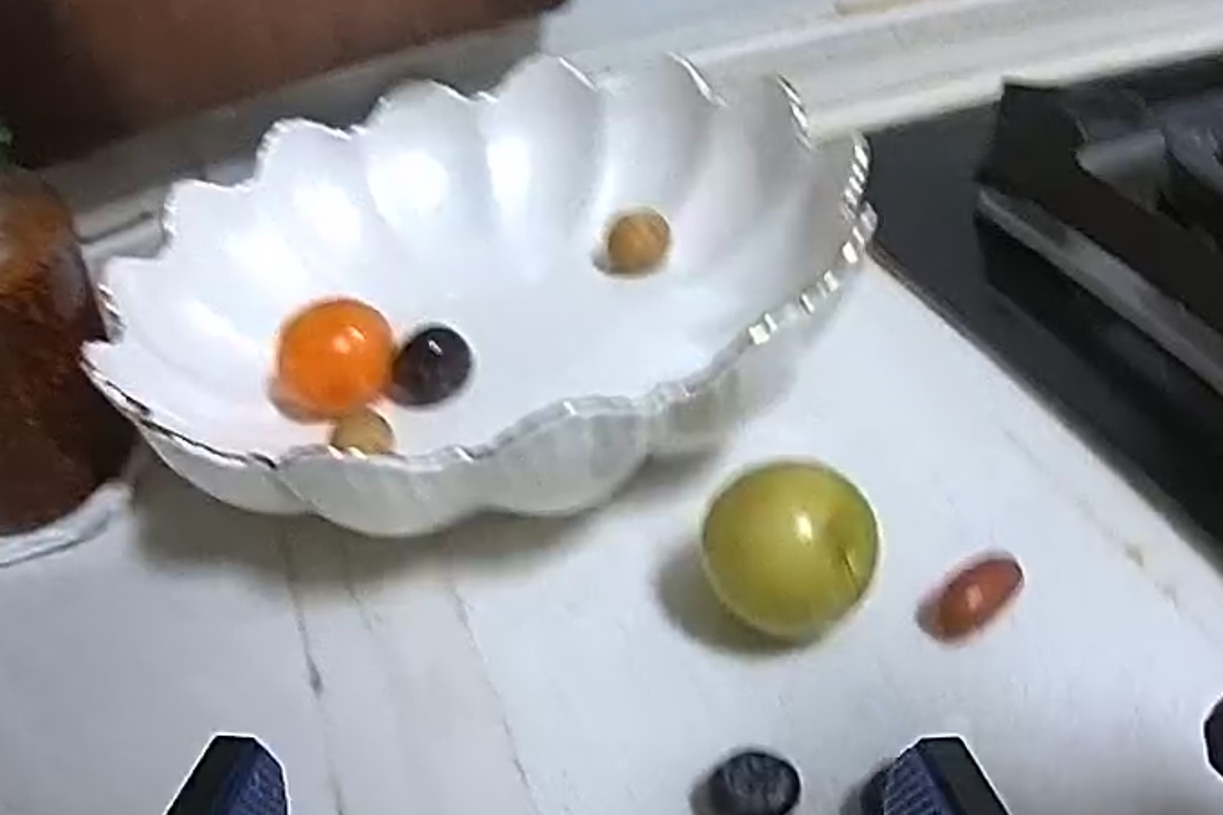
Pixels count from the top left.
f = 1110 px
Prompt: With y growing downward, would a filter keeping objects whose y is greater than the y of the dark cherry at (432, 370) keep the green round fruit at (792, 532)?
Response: yes

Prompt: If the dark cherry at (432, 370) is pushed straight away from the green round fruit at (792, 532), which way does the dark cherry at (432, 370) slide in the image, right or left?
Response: left

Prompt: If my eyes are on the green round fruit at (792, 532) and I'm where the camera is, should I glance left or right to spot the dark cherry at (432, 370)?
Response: left

